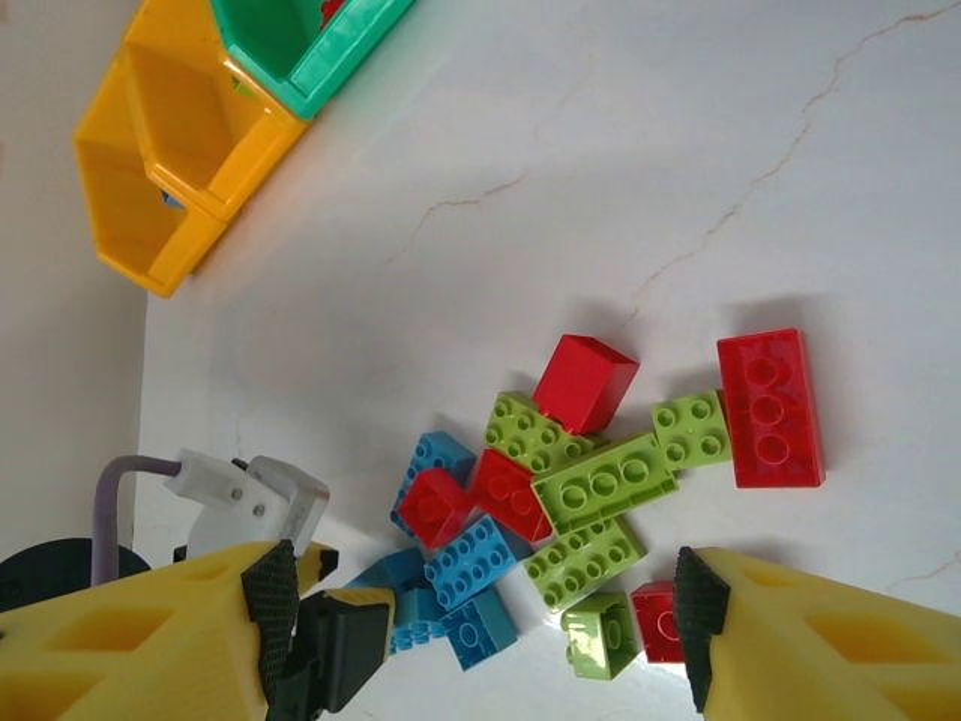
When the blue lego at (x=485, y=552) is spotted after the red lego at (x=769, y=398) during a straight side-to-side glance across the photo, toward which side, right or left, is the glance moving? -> Left
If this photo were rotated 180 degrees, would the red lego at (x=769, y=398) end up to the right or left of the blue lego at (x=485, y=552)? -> Left
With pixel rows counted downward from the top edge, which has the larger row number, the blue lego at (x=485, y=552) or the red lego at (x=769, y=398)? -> The blue lego
